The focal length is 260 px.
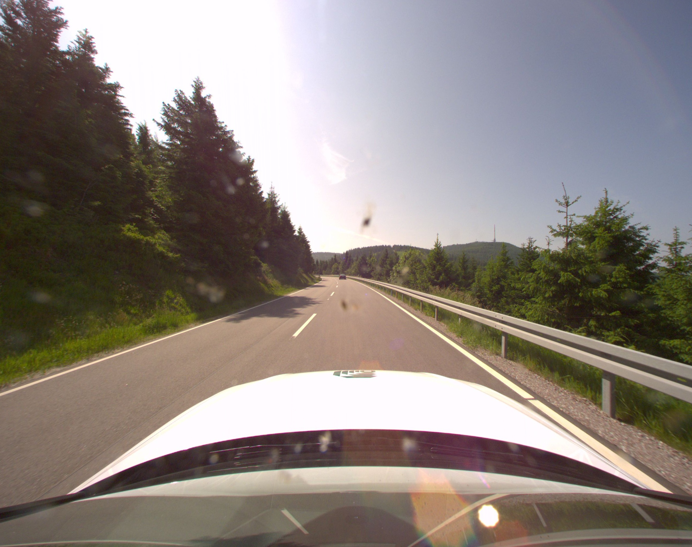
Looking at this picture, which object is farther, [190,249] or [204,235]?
[204,235]

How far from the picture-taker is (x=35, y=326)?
6.53m

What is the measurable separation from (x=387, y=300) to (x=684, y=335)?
10737mm

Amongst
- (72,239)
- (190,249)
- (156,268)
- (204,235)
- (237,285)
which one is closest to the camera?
(72,239)

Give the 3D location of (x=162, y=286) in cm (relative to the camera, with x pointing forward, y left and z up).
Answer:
(1189, 865, -67)

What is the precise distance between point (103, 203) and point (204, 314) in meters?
7.88

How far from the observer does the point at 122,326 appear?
693 cm

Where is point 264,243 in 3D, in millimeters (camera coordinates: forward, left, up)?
(35612, 11820, 3838)

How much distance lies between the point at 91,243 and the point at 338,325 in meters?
10.1

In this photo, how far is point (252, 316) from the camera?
10.1 meters

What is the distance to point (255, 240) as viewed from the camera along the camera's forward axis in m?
21.2

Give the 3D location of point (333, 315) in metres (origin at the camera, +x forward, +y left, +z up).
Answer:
(9.77, 0.66, -1.60)

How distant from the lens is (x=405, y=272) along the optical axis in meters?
38.6

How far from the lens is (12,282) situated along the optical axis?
7.13 metres

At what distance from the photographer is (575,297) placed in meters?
10.0

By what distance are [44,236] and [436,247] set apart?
26.4 metres

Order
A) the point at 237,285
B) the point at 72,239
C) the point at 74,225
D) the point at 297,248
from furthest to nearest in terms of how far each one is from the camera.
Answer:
the point at 297,248
the point at 237,285
the point at 74,225
the point at 72,239

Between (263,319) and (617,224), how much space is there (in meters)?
18.2

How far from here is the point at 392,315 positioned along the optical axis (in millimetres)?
9241

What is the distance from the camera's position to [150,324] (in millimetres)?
7933

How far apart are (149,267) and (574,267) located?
19.2 m

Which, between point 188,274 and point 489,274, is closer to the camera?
point 188,274

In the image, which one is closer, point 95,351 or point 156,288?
point 95,351
